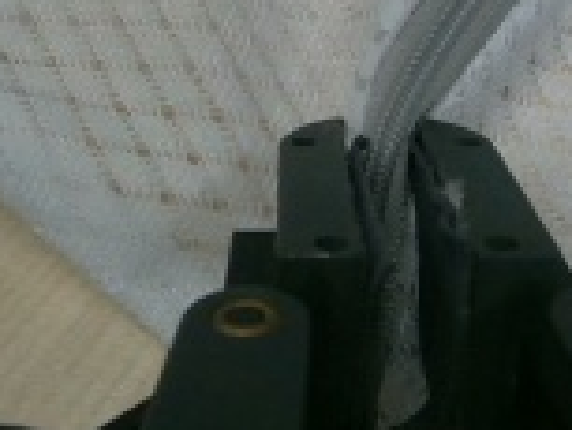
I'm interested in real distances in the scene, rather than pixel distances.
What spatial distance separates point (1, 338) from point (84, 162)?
0.026m

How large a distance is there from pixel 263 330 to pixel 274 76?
1.68 inches

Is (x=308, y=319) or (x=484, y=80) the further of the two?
(x=484, y=80)

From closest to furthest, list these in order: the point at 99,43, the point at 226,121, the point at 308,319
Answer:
the point at 308,319
the point at 226,121
the point at 99,43

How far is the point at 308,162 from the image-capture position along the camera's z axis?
0.089 m

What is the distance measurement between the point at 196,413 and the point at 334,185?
3.3 cm

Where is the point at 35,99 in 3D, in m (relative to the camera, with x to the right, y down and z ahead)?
(-0.037, -0.017, 0.120)

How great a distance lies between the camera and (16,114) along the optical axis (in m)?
0.120

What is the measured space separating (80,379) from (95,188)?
2.6cm

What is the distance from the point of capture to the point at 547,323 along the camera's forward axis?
0.223 feet

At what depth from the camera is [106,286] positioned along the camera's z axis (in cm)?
11.2

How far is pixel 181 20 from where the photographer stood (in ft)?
0.389

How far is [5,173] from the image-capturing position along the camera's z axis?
11.8 cm

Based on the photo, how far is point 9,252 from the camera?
11.5 cm

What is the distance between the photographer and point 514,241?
75 millimetres

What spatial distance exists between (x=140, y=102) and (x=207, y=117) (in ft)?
0.069

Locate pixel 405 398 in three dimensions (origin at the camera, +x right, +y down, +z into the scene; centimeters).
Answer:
(1.3, 1.9, 8.8)

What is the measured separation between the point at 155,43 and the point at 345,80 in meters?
0.035

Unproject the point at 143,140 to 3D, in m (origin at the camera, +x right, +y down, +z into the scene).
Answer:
(-0.019, -0.010, 0.108)

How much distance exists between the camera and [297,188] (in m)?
0.085

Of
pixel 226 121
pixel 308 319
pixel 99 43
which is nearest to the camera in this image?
pixel 308 319
